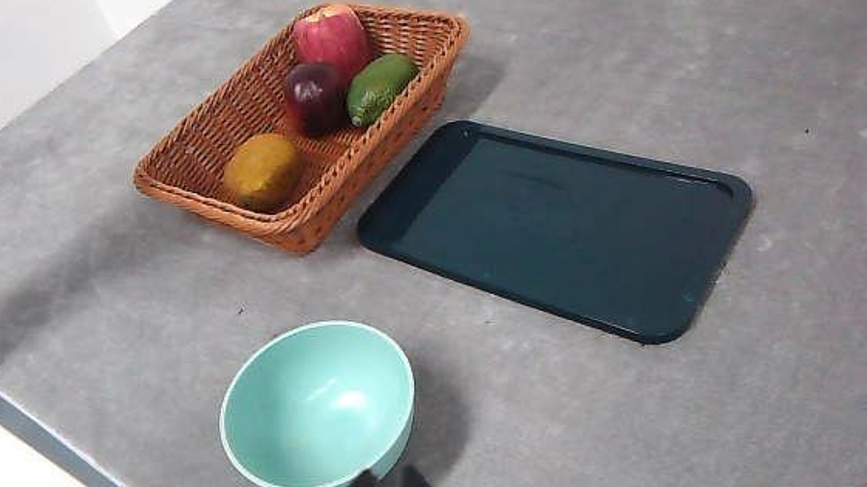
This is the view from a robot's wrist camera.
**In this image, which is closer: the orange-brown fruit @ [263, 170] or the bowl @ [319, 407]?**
the bowl

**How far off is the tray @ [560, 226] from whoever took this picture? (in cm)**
52.7 centimetres

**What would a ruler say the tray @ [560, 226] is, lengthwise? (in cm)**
27.0 centimetres

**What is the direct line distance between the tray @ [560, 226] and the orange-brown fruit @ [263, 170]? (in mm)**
240 millimetres

